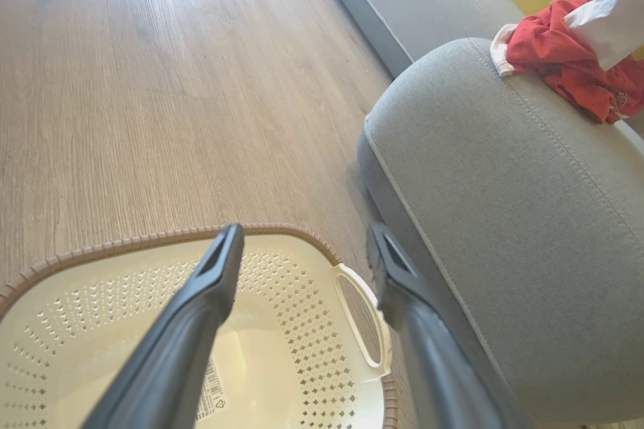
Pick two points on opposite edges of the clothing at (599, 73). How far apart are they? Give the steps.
Physical size ≈ 20.0 cm
Edge pixels: (534, 14), (640, 110)
Size in pixels = √((640 − 534)² + (110 − 14)²) = 143 px
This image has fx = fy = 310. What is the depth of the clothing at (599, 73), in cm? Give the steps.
Distance from the camera = focal length × physical size / size in pixels = 310 × 20.0 / 143 = 43.4 cm
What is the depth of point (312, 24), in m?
1.01
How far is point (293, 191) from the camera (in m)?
0.58
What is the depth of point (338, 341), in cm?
33.5
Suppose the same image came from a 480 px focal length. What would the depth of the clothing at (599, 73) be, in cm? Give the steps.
Distance from the camera = focal length × physical size / size in pixels = 480 × 20.0 / 143 = 67.1 cm
